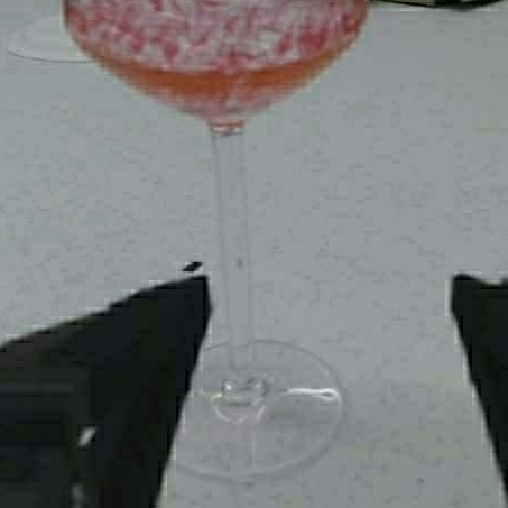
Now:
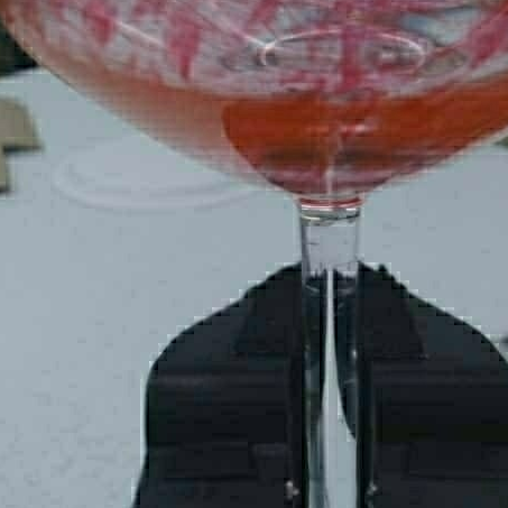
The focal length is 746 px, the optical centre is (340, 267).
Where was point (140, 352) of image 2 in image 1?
[116, 118]
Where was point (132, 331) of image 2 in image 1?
[106, 108]
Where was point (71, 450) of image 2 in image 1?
[73, 169]
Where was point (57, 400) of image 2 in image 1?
[52, 146]
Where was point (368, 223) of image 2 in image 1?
hidden
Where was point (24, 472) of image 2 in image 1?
[37, 182]
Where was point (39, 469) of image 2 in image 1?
[50, 180]
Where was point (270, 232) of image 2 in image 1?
hidden
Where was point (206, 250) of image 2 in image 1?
hidden
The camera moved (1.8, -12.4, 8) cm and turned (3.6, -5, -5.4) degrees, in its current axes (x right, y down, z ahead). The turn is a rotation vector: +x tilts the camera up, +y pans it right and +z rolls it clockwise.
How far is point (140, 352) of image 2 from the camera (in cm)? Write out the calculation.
In image 1: (116, 118)
Lens distortion: small
Without the rotation = (116, 118) rotated by (-3.6, 5, 5.4) degrees = (200, 152)
Parallax in y = 152 - 352 = -200 px
Pixels from centre = 152 - 267 = -115 px
Depth = (focal length * move down - pixels from centre * move ahead) / parallax = (746 * (-12.4) - (-115) * 8) / (-200) = (-9250.4 - (-920)) / (-200) = -8330.4 / (-200) = 41.7 cm
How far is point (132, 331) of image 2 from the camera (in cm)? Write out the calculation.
In image 1: (106, 108)
Lens distortion: small
Without the rotation = (106, 108) rotated by (-3.6, 5, 5.4) degrees = (191, 142)
Parallax in y = 142 - 331 = -189 px
Pixels from centre = 142 - 267 = -125 px
Depth = (focal length * move down - pixels from centre * move ahead) / parallax = (746 * (-12.4) - (-125) * 8) / (-189) = (-9250.4 - (-1000)) / (-189) = -8250.4 / (-189) = 43.7 cm
